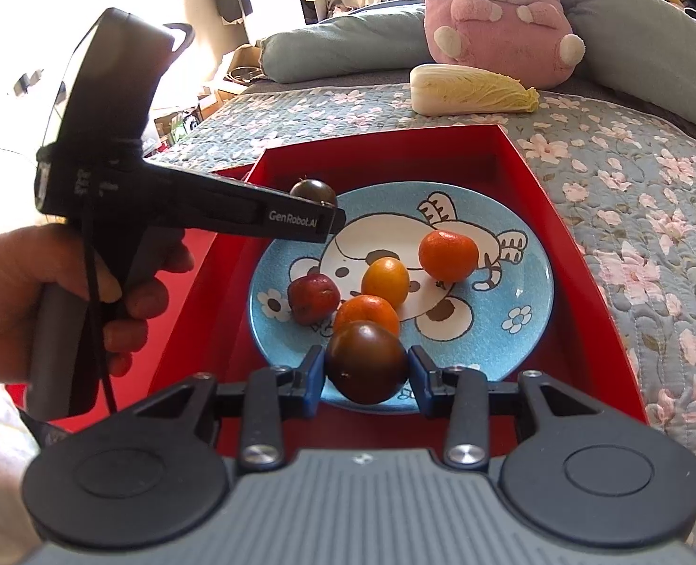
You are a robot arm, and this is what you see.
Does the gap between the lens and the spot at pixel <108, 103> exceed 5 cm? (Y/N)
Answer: Y
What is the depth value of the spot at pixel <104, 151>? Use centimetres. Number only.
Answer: 9.3
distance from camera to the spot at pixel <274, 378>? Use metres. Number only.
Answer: 0.090
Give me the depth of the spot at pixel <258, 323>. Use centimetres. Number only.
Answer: 21.8
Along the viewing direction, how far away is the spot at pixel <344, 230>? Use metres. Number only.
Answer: 0.292
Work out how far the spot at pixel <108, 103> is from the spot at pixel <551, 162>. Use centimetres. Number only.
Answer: 40.9
